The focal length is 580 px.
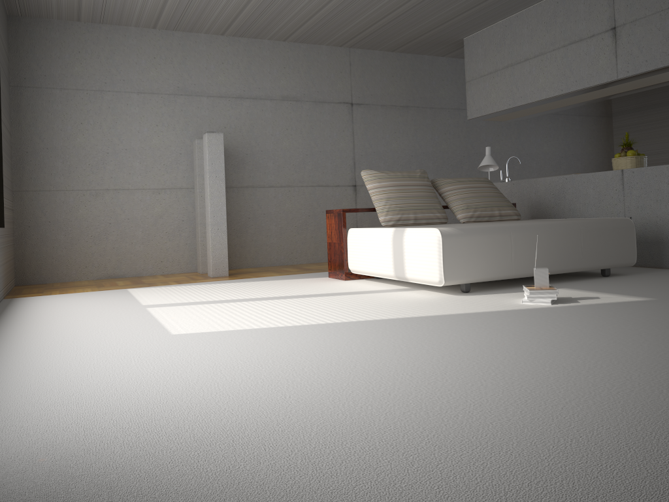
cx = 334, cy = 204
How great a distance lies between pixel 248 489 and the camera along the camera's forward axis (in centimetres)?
136

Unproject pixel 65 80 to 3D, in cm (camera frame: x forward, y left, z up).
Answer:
(695, 323, 149)

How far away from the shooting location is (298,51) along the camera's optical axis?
8.24m

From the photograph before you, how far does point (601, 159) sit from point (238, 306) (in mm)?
8719

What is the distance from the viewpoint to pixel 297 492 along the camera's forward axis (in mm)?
1337

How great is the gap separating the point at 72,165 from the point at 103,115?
2.35ft

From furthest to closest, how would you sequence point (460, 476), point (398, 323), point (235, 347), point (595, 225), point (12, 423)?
point (595, 225) > point (398, 323) > point (235, 347) > point (12, 423) > point (460, 476)

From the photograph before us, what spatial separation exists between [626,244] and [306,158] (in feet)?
14.5

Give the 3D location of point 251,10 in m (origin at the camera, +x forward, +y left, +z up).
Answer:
(6.88, 0.99, 2.32)

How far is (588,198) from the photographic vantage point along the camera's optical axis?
6.45 meters

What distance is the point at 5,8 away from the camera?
255 inches

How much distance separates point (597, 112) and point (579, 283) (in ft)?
22.8

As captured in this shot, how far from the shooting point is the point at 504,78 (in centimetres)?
762

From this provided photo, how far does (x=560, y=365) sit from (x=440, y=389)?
1.92ft

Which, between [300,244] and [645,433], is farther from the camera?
[300,244]

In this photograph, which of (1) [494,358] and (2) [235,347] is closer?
(1) [494,358]

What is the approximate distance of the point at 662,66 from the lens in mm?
5618

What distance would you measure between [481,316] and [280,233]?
15.9ft

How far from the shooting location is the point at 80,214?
22.8ft

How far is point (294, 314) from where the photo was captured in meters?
3.83

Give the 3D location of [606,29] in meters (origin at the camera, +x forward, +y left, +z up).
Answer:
(6.18, -2.91, 1.87)

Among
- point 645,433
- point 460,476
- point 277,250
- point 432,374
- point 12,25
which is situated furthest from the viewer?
point 277,250
